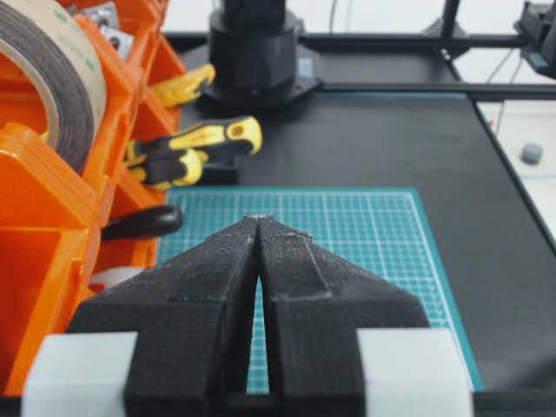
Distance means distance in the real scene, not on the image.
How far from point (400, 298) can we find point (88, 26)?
0.249 m

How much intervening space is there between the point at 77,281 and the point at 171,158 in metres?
0.177

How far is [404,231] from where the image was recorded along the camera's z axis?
1.896 ft

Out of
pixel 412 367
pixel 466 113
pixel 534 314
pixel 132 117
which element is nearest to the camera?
pixel 412 367

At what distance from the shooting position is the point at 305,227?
57.8cm

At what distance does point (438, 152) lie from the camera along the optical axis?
686 millimetres

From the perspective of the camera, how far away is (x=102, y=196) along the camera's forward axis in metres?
0.240

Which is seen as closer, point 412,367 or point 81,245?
point 412,367

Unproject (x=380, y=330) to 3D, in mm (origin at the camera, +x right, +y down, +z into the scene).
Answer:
(15, 17, 74)

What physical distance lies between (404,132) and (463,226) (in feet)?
0.577

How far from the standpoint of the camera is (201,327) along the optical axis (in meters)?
0.075

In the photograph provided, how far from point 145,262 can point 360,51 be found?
647mm

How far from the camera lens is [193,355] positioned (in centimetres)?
7.0

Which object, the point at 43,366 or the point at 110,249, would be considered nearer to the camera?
the point at 43,366

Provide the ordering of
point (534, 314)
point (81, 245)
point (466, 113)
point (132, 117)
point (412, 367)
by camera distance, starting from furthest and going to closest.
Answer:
point (466, 113)
point (534, 314)
point (132, 117)
point (81, 245)
point (412, 367)

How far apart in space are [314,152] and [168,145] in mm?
312

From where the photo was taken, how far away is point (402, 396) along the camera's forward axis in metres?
0.065

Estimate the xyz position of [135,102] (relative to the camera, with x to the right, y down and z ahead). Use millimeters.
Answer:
(-74, -58, 310)

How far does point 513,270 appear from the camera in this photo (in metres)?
0.542

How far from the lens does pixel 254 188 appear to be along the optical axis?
2.036 ft

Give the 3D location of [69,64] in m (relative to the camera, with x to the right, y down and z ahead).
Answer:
(-0.083, -0.059, 0.230)

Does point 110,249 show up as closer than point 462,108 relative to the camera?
Yes

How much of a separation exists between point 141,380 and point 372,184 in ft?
1.919
